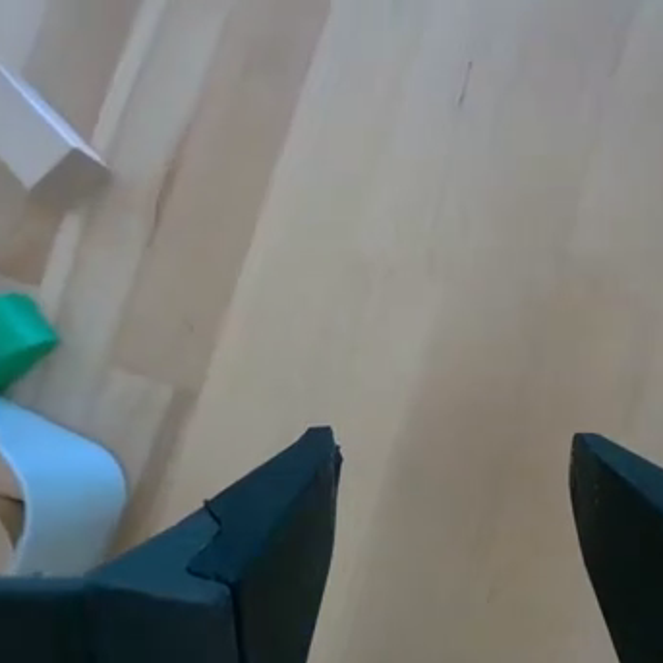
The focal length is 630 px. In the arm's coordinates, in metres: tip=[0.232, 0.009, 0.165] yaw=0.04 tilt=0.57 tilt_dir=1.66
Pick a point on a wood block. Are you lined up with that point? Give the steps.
Wood block: pixel (33, 142)
Where the gripper would land: (437, 482)
Offset right in the image ~ -0.178 m
Offset up in the image ~ 0.148 m
Image right, in the arm's axes = (cos(yaw), sin(yaw)) = (cos(0.04), sin(0.04)) = (0.999, 0.040)
Image up, in the arm's axes = (-sin(yaw), cos(yaw)) = (-0.040, 0.999)
Move = offset right * image right + offset up * image up = -0.178 * (0.999, 0.040) + 0.148 * (-0.040, 0.999) = (-0.184, 0.141) m
Target = tip + move = (0.232, 0.009) + (-0.184, 0.141) = (0.048, 0.150) m
Length of the move = sqrt((-0.184)**2 + 0.141**2) = 0.232 m
Lined up (within 0.02 m)? 0.232 >= 0.02, so no
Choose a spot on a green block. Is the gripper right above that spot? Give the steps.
Green block: pixel (2, 335)
Where the gripper would land: (437, 482)
Offset right in the image ~ -0.195 m
Offset up in the image ~ 0.065 m
Image right, in the arm's axes = (cos(yaw), sin(yaw)) = (cos(0.04), sin(0.04)) = (0.999, 0.040)
Image up, in the arm's axes = (-sin(yaw), cos(yaw)) = (-0.040, 0.999)
Move = offset right * image right + offset up * image up = -0.195 * (0.999, 0.040) + 0.065 * (-0.040, 0.999) = (-0.197, 0.057) m
Target = tip + move = (0.232, 0.009) + (-0.197, 0.057) = (0.035, 0.066) m
Length of the move = sqrt((-0.197)**2 + 0.057**2) = 0.205 m
Lined up (within 0.02 m)? 0.205 >= 0.02, so no
